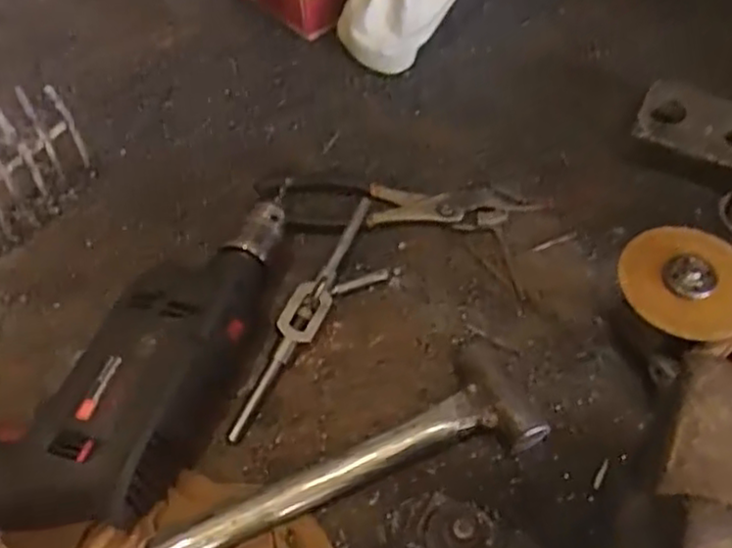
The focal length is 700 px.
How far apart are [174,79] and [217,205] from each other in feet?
0.464

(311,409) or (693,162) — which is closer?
(311,409)

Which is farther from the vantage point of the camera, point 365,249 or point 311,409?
point 365,249

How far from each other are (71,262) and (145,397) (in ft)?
0.605

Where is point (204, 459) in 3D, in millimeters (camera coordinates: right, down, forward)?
(-101, 117, 441)

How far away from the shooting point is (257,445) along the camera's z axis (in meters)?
0.451

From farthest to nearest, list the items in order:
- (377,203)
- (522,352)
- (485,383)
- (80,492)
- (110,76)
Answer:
(110,76), (377,203), (522,352), (485,383), (80,492)

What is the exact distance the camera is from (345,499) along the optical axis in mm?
434

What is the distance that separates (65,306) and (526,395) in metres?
0.331

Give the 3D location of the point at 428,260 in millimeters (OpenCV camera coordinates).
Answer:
(47, -10, 531)

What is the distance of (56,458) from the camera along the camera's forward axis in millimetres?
385

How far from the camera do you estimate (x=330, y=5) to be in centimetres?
62.6

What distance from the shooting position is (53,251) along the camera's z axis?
535 mm

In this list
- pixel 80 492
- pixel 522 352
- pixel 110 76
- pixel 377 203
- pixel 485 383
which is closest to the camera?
pixel 80 492

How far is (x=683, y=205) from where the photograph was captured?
54.4 cm

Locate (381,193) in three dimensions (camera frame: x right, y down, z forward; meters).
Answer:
(0.012, -0.063, 0.548)

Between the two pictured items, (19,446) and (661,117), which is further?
(661,117)

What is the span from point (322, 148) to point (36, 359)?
270 millimetres

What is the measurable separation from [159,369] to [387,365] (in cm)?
15.6

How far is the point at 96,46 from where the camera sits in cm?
59.7

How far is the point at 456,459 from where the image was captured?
1.466 ft

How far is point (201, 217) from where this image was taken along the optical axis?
22.06 inches

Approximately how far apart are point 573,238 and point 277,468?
27.8cm
